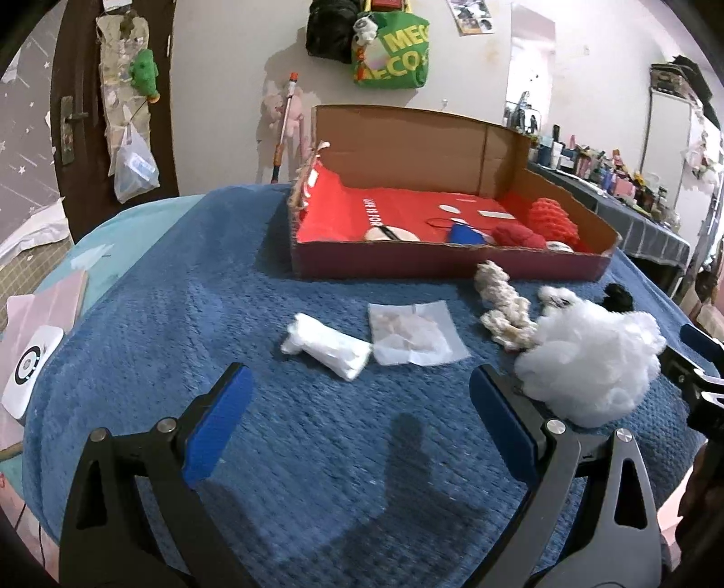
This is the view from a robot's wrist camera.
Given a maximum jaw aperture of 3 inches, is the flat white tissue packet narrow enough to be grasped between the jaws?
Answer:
yes
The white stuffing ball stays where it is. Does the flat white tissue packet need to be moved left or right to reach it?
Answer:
right
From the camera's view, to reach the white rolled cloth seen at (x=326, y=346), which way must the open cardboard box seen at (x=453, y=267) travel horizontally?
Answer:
left
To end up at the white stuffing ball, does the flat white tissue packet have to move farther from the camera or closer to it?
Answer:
closer
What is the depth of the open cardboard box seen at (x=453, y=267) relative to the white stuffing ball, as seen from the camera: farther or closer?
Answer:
farther
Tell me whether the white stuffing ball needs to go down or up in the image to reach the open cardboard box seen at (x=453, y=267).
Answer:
up
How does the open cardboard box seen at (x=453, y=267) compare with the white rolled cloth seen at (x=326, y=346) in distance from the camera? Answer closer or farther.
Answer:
farther
